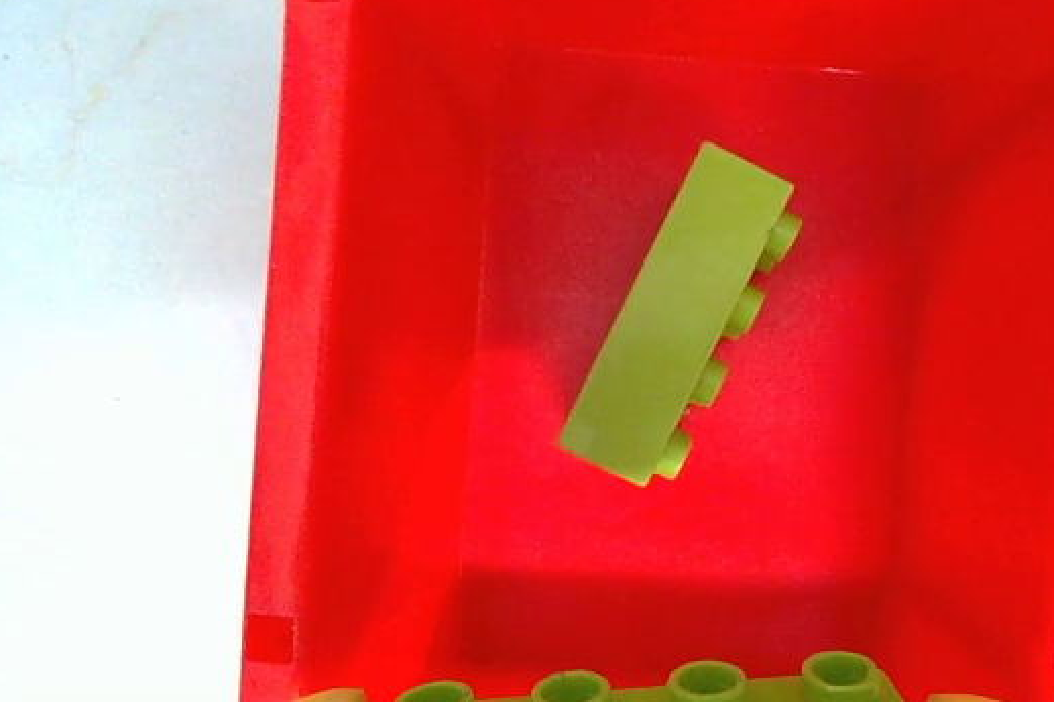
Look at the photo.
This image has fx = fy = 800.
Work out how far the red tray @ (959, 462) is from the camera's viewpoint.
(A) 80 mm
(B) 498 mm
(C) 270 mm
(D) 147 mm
D
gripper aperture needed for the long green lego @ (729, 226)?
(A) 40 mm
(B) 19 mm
B
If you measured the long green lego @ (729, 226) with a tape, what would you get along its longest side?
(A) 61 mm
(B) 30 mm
A
